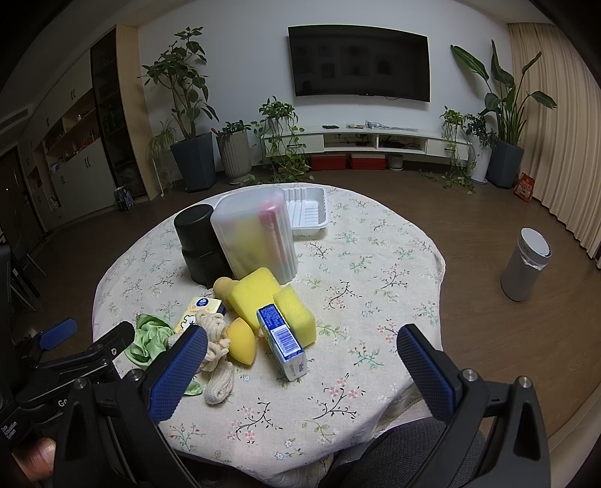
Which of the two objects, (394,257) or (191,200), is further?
(191,200)

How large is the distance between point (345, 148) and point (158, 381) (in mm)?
2182

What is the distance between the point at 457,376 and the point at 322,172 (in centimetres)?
217.5

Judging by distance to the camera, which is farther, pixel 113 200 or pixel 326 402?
pixel 113 200

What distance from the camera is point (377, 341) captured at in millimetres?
263

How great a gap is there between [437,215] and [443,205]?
0.196 m

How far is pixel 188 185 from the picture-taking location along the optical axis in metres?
2.014

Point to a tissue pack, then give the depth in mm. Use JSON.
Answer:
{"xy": [282, 340], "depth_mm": 220}

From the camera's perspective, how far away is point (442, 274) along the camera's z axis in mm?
353

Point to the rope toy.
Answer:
[216,347]

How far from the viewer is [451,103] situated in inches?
62.84

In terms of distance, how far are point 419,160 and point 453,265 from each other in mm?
1499

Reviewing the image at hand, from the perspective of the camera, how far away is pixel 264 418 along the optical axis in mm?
199

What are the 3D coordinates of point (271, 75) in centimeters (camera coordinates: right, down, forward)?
(-28.4, -173.6, 163.1)

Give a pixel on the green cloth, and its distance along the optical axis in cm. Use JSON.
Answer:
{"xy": [148, 340], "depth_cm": 20.3}

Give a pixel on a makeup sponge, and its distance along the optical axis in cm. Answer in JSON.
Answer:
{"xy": [240, 340], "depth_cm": 24.5}

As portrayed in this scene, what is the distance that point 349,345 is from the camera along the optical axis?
0.864 feet

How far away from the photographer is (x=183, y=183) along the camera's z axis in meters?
2.265

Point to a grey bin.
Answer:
(526,265)

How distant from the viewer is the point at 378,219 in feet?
1.570

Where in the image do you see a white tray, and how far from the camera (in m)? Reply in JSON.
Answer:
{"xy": [306, 210], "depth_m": 0.529}

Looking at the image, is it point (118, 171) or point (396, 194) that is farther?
point (118, 171)

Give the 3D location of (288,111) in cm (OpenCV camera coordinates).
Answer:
(-11.2, -128.3, 168.2)
